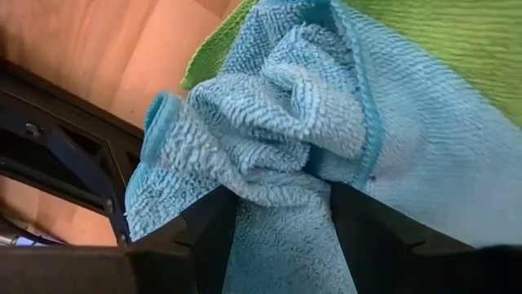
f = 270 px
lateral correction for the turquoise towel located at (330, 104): Right.
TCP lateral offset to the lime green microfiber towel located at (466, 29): 2.4 inches right.
